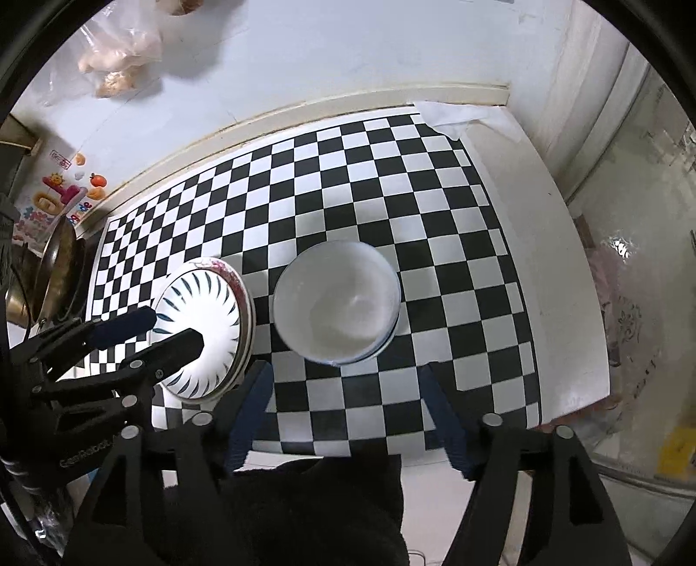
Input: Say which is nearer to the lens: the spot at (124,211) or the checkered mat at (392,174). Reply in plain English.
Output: Looking at the spot at (124,211) and the checkered mat at (392,174), what sits nearer the lens is the checkered mat at (392,174).
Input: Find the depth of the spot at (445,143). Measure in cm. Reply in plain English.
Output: The spot at (445,143) lies at roughly 37.3 centimetres from the camera.
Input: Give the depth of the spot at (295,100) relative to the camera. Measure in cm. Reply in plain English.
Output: The spot at (295,100) sits 40.3 centimetres from the camera.
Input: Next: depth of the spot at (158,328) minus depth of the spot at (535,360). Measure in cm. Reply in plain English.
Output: The front-to-back separation from the spot at (535,360) back to the spot at (158,328) is 7.2 centimetres.
